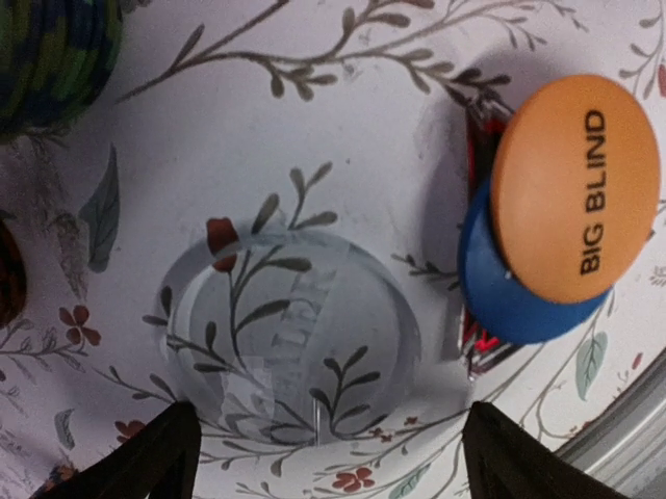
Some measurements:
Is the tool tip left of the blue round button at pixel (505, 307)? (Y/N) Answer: Y.
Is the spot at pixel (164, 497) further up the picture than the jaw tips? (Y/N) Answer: N.
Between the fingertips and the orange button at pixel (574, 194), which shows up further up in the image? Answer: In the image, the orange button at pixel (574, 194) appears further up.
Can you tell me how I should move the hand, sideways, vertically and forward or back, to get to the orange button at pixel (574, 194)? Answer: In the end effector's own frame, reaching the orange button at pixel (574, 194) takes a move of 4.7cm to the right, 7.1cm up and 0.6cm back.
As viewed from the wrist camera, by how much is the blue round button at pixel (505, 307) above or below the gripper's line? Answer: Aligning the fingers with the blue round button at pixel (505, 307), as seen in the wrist camera, takes a vertical move of 4.5cm up.
